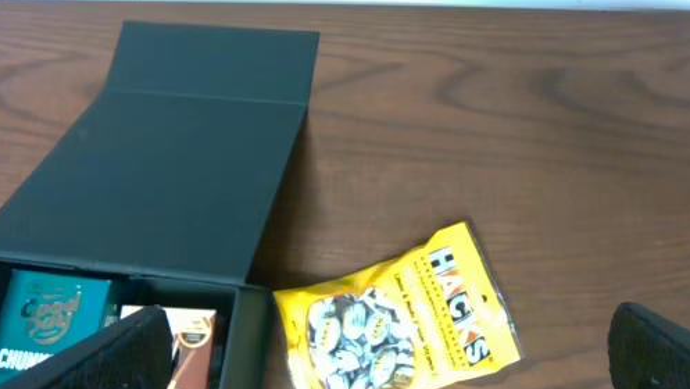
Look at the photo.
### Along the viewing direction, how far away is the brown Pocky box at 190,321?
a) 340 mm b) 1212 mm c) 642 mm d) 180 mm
a) 340 mm

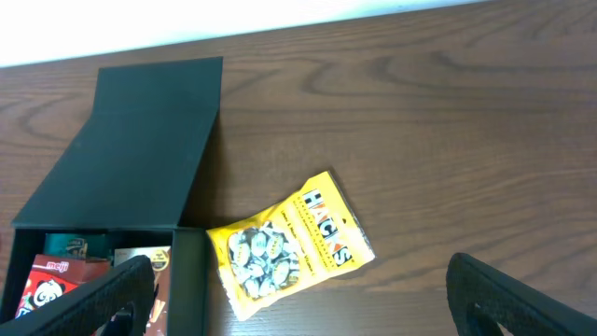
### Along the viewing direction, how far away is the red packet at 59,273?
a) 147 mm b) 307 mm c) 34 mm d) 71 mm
b) 307 mm

